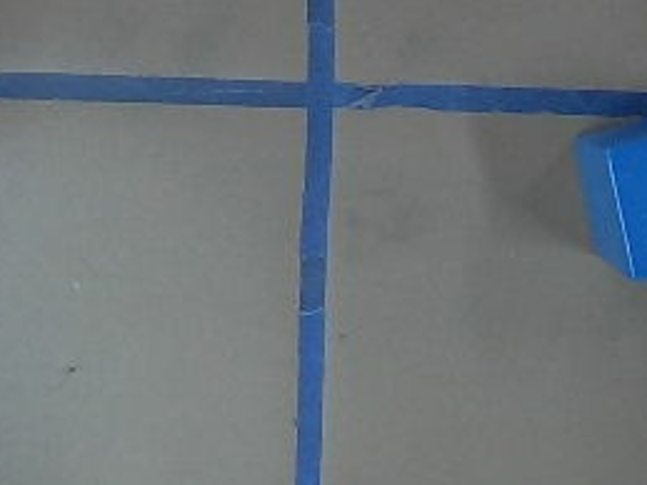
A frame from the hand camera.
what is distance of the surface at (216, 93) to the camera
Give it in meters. ~0.441 metres.
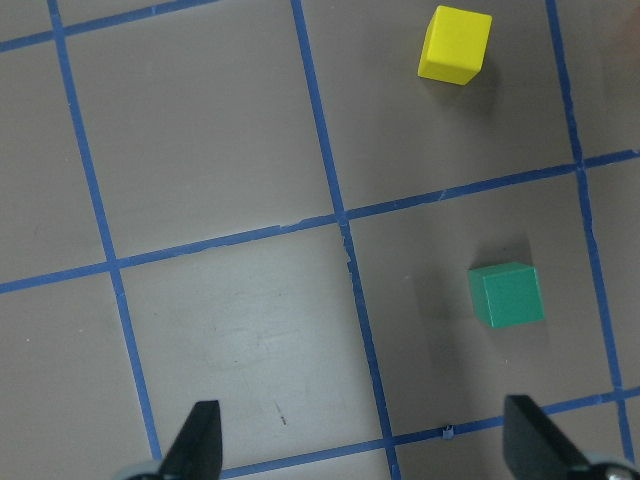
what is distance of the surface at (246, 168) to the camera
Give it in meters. ~0.466 metres.
